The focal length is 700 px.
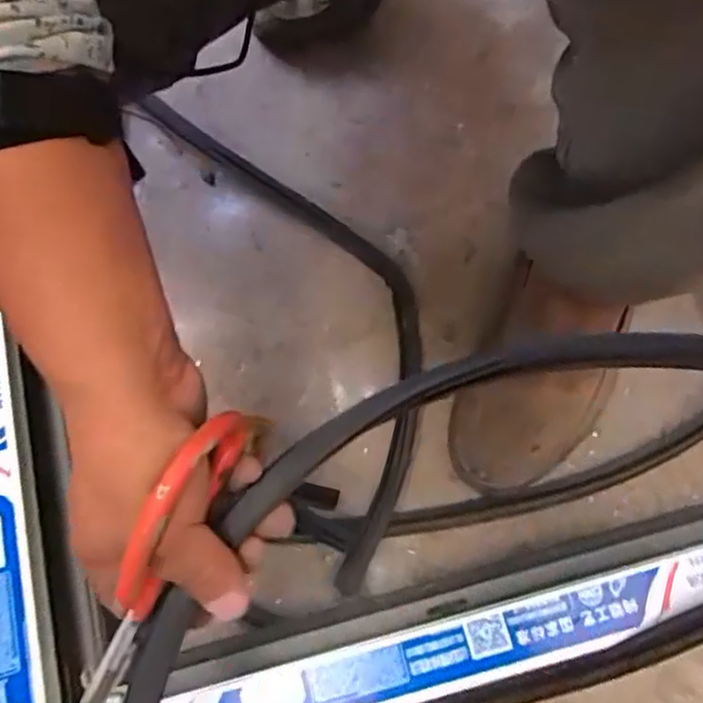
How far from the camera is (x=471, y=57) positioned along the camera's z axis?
667 mm

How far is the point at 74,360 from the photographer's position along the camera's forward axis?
28.1 centimetres

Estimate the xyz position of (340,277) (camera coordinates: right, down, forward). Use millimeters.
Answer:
(-10, -66, 614)

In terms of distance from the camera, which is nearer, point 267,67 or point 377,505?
point 377,505

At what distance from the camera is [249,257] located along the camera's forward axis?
0.626 meters

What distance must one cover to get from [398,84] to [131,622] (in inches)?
20.95

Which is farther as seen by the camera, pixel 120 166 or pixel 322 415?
pixel 322 415

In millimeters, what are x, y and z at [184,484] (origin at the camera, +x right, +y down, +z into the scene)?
(-70, 55, 296)

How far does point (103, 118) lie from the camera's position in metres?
0.287

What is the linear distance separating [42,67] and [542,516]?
1.515 feet

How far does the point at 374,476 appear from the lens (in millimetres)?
550

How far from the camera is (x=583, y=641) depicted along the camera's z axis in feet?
1.418

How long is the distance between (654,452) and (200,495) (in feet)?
1.271

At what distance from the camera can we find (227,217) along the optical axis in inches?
25.01

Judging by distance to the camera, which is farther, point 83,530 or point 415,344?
point 415,344

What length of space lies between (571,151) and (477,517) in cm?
29.0

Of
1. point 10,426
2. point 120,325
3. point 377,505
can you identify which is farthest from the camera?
point 377,505

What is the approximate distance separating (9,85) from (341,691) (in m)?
0.368

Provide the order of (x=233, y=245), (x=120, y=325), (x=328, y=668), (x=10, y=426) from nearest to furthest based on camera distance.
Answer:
(x=120, y=325) → (x=328, y=668) → (x=10, y=426) → (x=233, y=245)

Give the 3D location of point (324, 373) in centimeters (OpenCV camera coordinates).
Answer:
(-2.2, 1.7, 58.8)

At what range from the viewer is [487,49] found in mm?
665

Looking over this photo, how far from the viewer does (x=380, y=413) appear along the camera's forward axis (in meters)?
0.352

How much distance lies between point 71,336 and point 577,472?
1.361 feet
